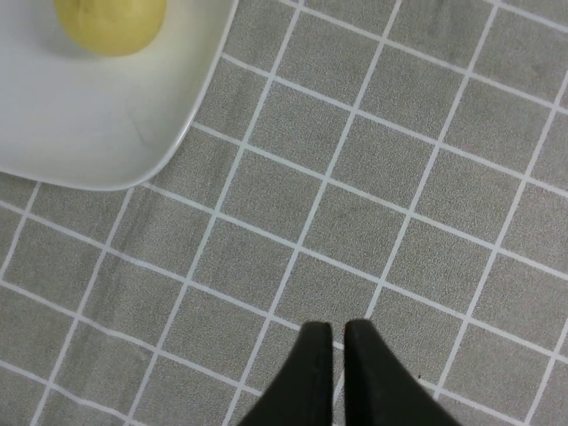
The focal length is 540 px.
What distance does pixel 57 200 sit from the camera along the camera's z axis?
30.5 centimetres

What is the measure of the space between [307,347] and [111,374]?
22.9 centimetres

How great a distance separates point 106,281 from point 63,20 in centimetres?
13.5

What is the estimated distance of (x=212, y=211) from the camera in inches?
11.68

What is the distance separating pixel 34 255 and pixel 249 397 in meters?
0.142

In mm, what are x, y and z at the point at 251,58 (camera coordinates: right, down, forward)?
(-18, -85, 299)

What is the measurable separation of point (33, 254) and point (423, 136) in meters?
0.224

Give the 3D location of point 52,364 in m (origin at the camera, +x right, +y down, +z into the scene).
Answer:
(-0.126, 0.083, 0.301)

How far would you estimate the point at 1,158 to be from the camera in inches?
11.65

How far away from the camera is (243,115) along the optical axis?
0.976ft

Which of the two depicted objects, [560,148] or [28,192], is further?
[28,192]

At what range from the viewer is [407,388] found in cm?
8.5

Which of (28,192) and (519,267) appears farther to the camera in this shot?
(28,192)

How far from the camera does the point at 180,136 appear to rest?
0.277 m

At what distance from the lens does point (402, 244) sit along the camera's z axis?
0.285m

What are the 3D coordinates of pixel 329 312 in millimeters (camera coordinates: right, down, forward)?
(25, 54, 288)

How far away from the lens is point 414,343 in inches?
11.11

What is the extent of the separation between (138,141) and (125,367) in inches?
4.84

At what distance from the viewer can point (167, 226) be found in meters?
0.299

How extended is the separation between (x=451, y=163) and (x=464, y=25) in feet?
0.246
